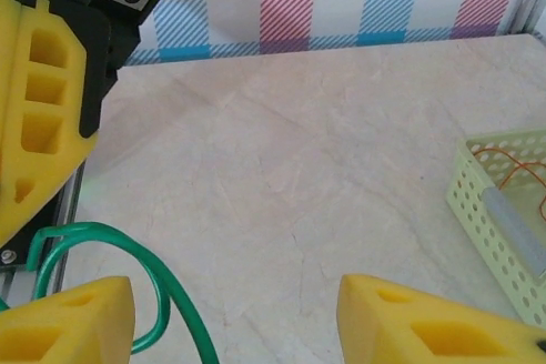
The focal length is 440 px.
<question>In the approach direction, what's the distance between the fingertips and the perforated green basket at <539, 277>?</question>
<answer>182 mm.</answer>
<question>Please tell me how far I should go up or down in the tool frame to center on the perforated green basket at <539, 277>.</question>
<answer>172 mm down.</answer>
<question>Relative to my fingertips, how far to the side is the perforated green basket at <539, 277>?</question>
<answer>236 mm right.</answer>
